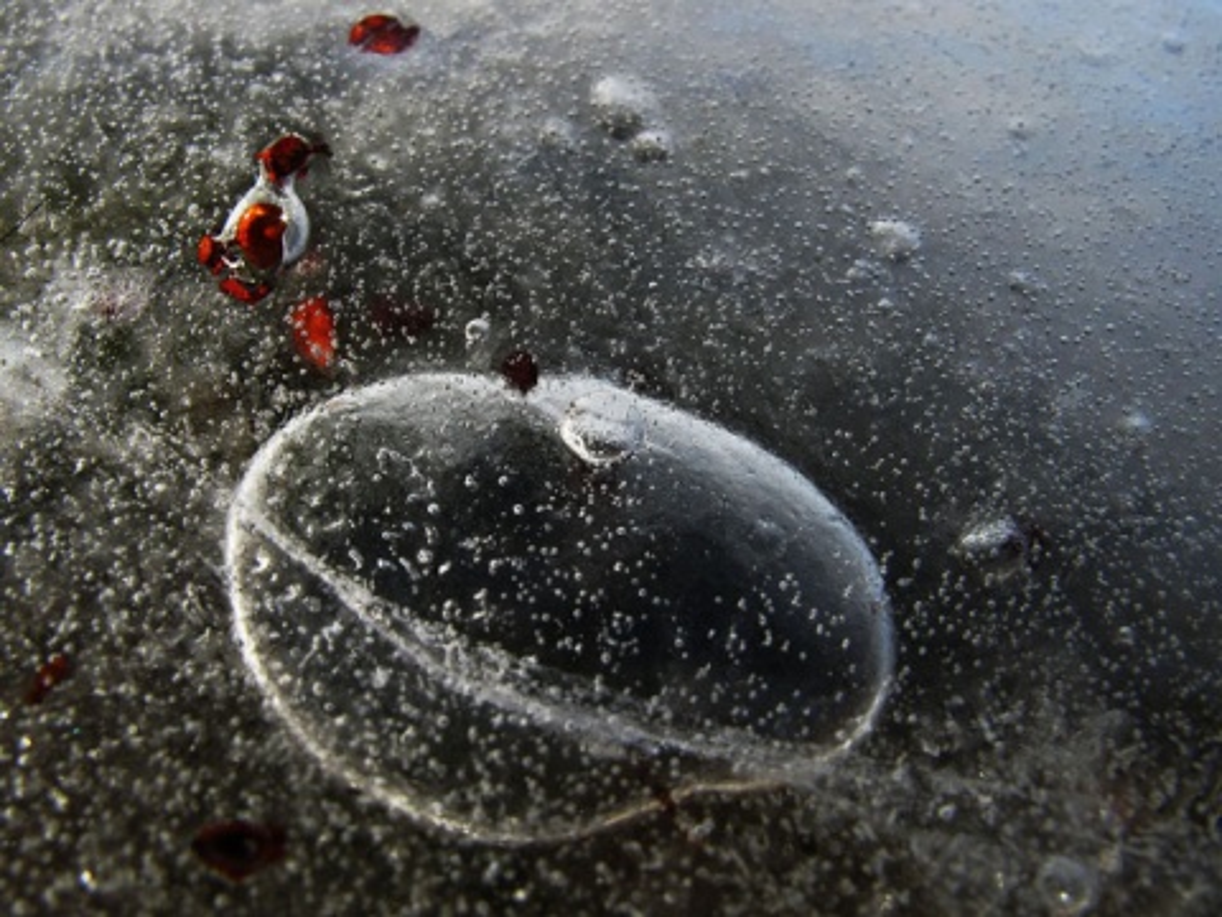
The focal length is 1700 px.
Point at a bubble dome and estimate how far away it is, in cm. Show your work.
Location: (548, 604)
Opposite edges: (227, 554), (889, 655)
Apparent span = sqrt((889 - 227)**2 + (655 - 554)**2) = 670 px
Physical span ~ 4.1 cm
Depth = focal length * physical span / apparent span = 1700 * 4.1 / 670 = 10.4 cm
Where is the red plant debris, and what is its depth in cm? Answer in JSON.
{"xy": [240, 846], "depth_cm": 9.7}
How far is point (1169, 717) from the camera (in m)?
0.104
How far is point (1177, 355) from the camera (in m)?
0.118
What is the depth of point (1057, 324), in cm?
11.8
